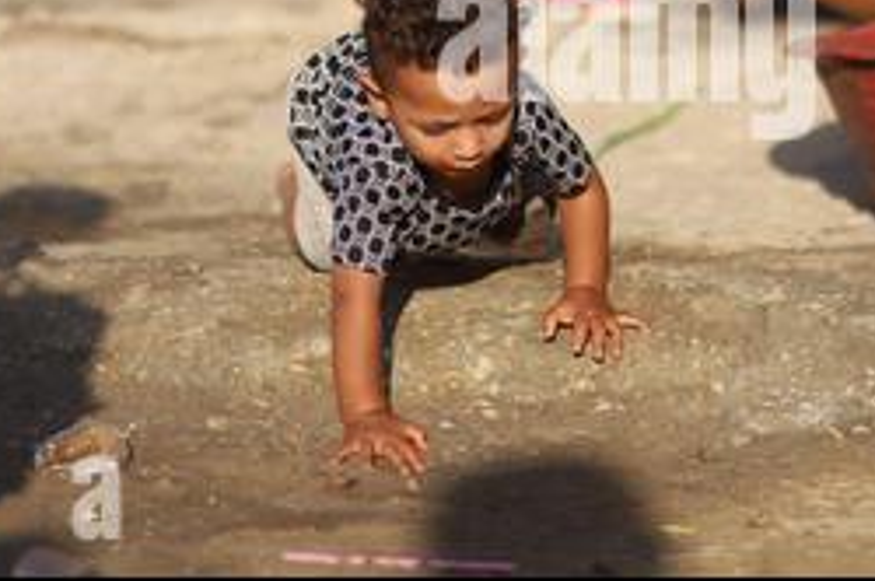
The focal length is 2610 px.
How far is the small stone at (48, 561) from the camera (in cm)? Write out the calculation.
Edges: (12, 566), (86, 566)
Physical size: about 9.9 cm
Apparent size = 86 - 12 = 74 px
Depth = focal length * physical size / apparent size = 2610 * 9.9 / 74 = 349.2 cm
